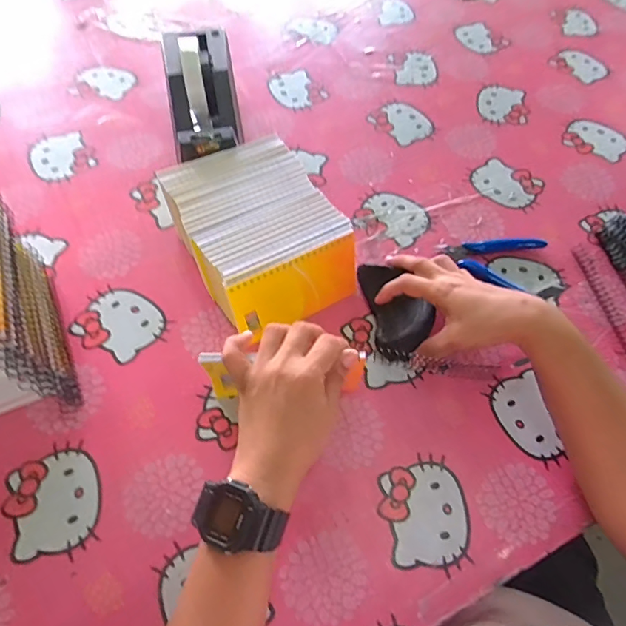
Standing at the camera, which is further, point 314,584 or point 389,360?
point 389,360

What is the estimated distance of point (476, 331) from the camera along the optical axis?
392 mm

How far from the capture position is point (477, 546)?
37.7 centimetres

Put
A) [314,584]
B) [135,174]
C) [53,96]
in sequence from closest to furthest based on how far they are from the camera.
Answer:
[314,584]
[135,174]
[53,96]

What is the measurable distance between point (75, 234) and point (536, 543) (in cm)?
54.0

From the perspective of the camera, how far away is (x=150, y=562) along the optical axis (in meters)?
0.361

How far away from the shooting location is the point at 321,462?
402mm

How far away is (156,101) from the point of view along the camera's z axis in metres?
0.617

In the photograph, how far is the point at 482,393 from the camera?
43.9cm

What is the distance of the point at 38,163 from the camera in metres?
0.558

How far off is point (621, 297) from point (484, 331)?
0.213 meters

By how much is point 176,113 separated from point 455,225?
338mm

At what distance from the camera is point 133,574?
0.357 meters

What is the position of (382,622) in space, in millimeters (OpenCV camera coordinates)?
(53, 234, 349)

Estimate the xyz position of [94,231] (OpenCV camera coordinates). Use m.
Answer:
(-0.243, -0.091, 0.511)

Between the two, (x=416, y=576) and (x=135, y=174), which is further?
(x=135, y=174)

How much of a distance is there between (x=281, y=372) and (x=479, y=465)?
0.682ft

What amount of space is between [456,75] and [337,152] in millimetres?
246

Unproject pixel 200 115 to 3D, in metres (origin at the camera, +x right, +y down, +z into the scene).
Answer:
(-0.121, -0.211, 0.494)

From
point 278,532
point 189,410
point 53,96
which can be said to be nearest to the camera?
point 278,532

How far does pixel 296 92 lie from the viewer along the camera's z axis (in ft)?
2.100

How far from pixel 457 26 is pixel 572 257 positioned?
46.3 centimetres

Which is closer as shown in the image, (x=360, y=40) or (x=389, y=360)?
(x=389, y=360)
